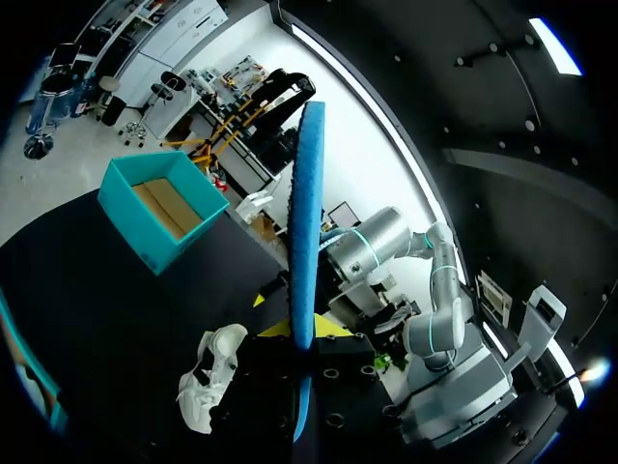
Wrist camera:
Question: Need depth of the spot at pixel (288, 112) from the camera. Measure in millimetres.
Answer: 1927 mm

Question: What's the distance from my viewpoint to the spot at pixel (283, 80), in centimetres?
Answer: 171.2 cm

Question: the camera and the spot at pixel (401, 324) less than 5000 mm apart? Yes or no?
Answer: yes

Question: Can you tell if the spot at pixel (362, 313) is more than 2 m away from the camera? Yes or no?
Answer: yes

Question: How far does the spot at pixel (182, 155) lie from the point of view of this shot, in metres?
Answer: 0.627 m

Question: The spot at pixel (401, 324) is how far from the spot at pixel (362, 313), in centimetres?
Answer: 175.5 cm

